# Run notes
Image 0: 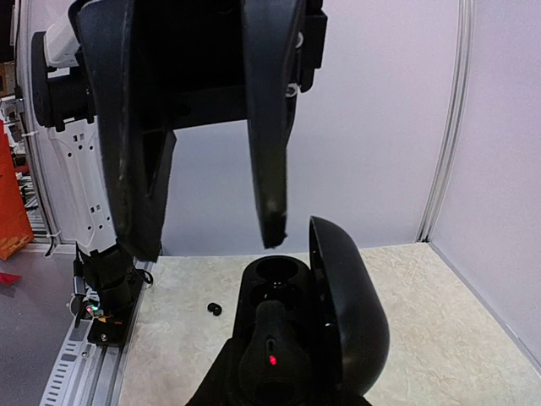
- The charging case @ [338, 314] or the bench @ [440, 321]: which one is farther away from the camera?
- the bench
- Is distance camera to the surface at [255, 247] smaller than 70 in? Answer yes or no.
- yes
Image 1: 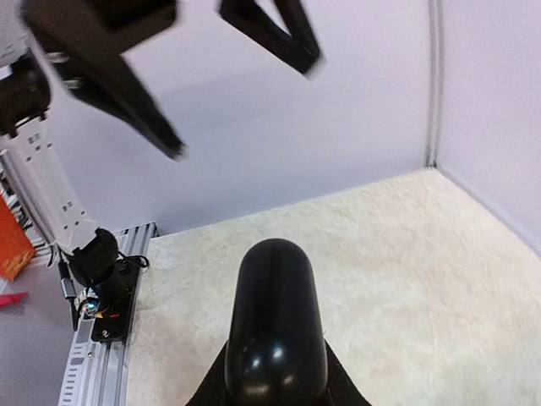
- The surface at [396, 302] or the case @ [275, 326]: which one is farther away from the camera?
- the surface at [396, 302]
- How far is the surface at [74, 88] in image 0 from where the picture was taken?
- around 11.6 in
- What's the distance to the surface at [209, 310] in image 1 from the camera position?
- around 16.5 in
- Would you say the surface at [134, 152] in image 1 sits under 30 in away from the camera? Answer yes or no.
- yes
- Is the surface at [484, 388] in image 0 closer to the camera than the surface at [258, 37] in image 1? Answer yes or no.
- no
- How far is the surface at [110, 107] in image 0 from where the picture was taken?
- around 2.2 in
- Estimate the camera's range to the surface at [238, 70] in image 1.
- around 20.3 in
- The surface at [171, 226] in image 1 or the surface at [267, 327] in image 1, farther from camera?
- the surface at [171, 226] in image 1
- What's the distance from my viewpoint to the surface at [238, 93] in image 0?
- around 4.5 in
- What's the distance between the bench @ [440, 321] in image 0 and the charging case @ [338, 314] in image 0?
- around 21.2 in
